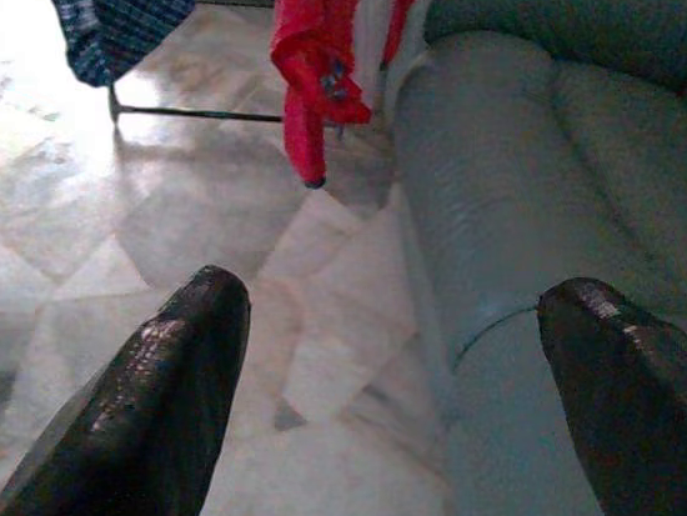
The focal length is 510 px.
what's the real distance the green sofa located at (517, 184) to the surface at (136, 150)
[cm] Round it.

93 cm

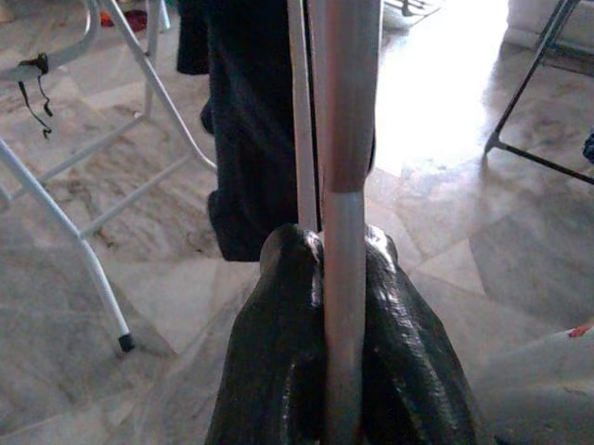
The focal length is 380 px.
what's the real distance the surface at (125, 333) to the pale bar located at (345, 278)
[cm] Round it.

81 cm

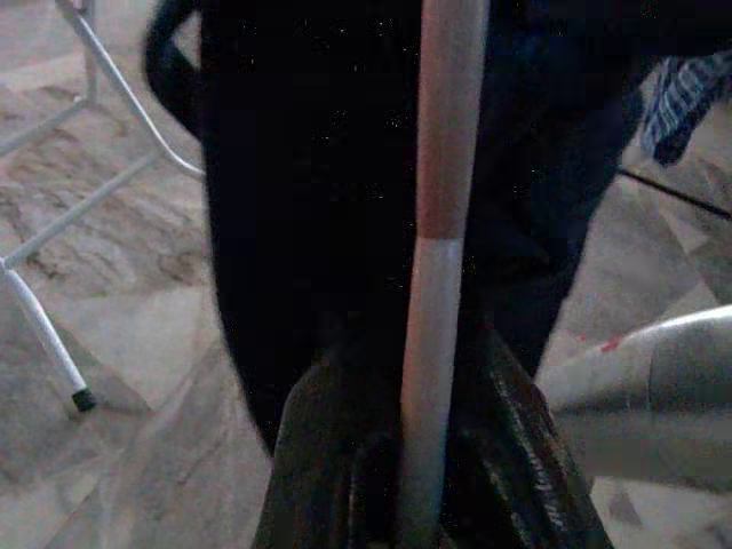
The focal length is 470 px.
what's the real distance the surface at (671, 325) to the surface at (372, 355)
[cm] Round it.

28 cm

